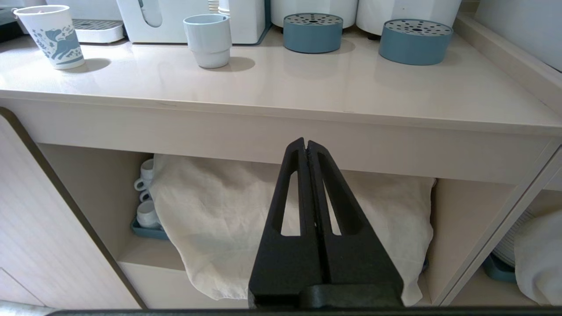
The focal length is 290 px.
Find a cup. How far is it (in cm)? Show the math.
Location: (207, 26)
Endpoints: (187, 42), (231, 39)
Size in pixels = √((231 − 187)² + (42 − 39)²) = 44 px
Real size ≈ 7.3 cm
Depth = focal length × real size / size in pixels = 290 × 7.3 / 44 = 48.1 cm
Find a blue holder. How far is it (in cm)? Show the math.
Location: (414, 38)
Endpoints: (381, 36), (446, 47)
Size in pixels = √((446 − 381)² + (47 − 36)²) = 66 px
Real size ≈ 11.4 cm
Depth = focal length × real size / size in pixels = 290 × 11.4 / 66 = 50.1 cm
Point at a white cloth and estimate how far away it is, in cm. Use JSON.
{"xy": [211, 193], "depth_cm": 73.9}
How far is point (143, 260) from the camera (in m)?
0.79
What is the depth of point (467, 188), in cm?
56.6
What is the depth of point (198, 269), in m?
0.74
